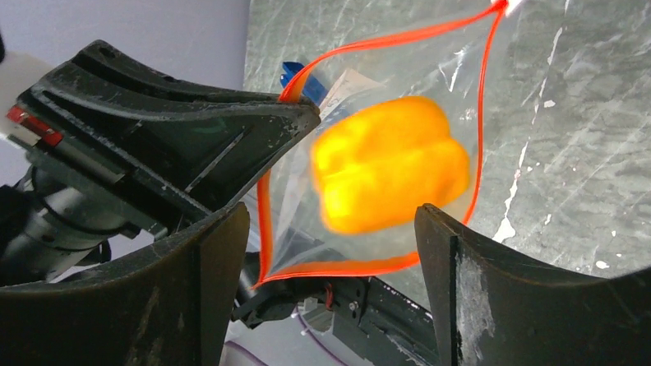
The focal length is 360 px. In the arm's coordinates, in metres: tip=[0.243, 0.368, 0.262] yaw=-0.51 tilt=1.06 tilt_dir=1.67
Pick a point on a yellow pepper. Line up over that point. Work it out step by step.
Yellow pepper: at (390, 162)
Where the gripper would land: (425, 194)
Offset right in the image ≈ -0.011 m
Offset up in the image ≈ 0.018 m
Image right, in the arm's axes = (cos(yaw), sin(yaw)) = (cos(-0.51), sin(-0.51)) = (0.873, -0.488)
Image up, in the arm's axes = (-sin(yaw), cos(yaw)) = (0.488, 0.873)
Move = offset right * image right + offset up * image up = -0.011 * (0.873, -0.488) + 0.018 * (0.488, 0.873) = (-0.001, 0.021) m
Target = tip + move = (0.243, 0.368) + (-0.001, 0.021) = (0.242, 0.389) m
Length of the move = sqrt((-0.001)^2 + 0.021^2) = 0.021 m
Lined up before the move (within 0.02 m)? 0.021 >= 0.02, so no
